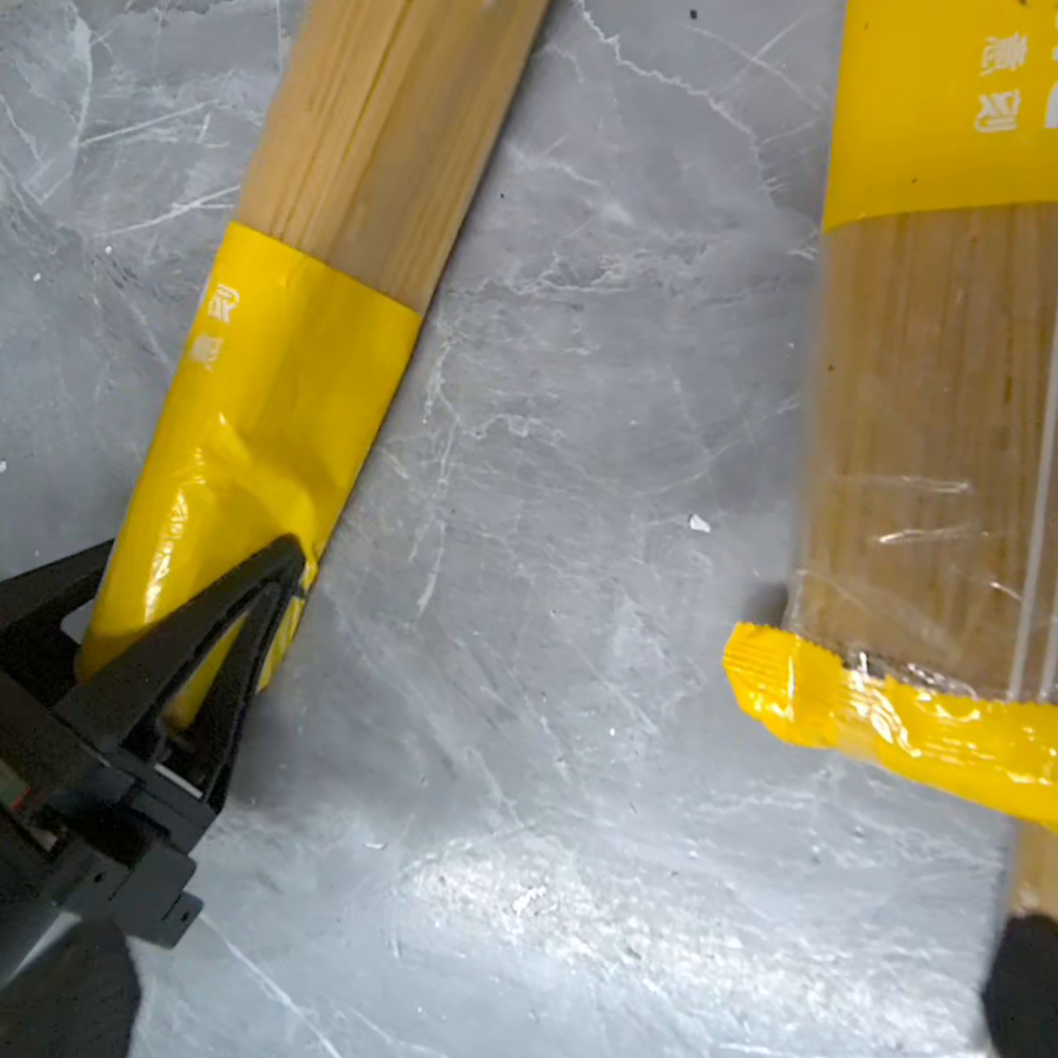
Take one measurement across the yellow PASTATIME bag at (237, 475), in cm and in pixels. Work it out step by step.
Real size ≈ 5.9 cm
Endpoints: (152, 444), (340, 513)
Apparent size = √((340 − 152)² + (513 − 444)²) = 200 px
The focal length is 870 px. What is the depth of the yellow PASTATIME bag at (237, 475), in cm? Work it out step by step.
Distance = focal length × real size / apparent size = 870 × 5.9 / 200 = 25.7 cm
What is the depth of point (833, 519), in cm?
20.9
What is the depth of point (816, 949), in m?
0.226
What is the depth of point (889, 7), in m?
0.218
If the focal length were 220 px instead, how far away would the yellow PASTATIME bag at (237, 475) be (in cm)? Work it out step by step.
Distance = focal length × real size / apparent size = 220 × 5.9 / 200 = 6.5 cm
